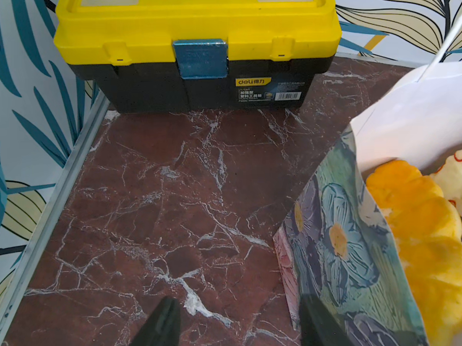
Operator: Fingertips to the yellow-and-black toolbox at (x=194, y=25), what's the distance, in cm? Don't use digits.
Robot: Twenty-nine centimetres.
